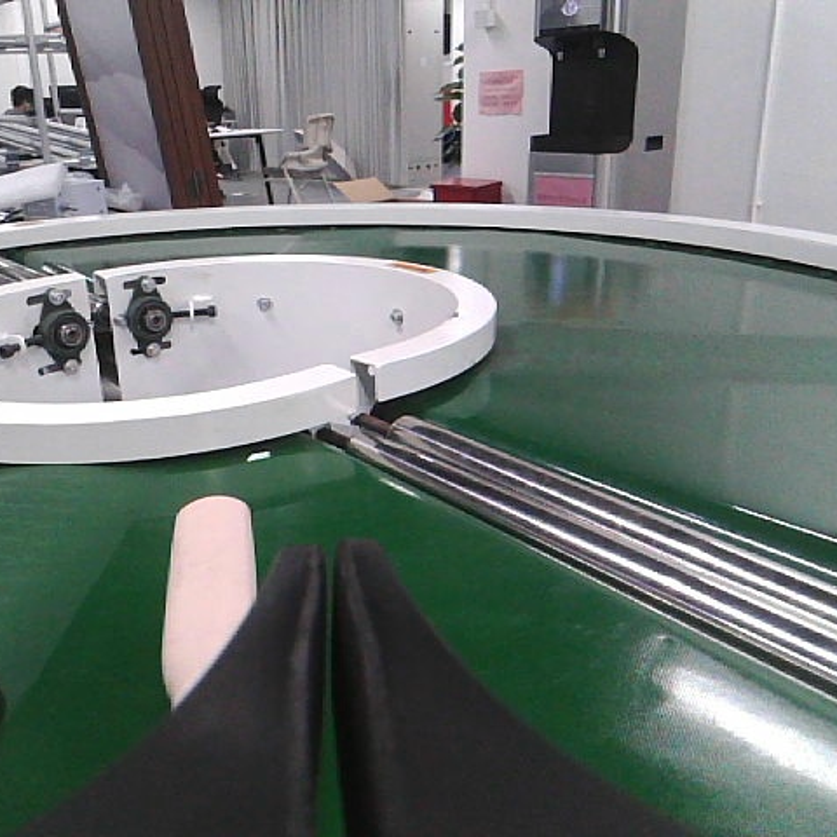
Do I correct left or right to get aligned with the broom located at (210, 585)? Format: JSON
Answer: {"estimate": "left"}
Along the approach axis only, how far from the fingertips to the broom located at (210, 585) in millimeters? Format: JSON
Answer: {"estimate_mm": 207}
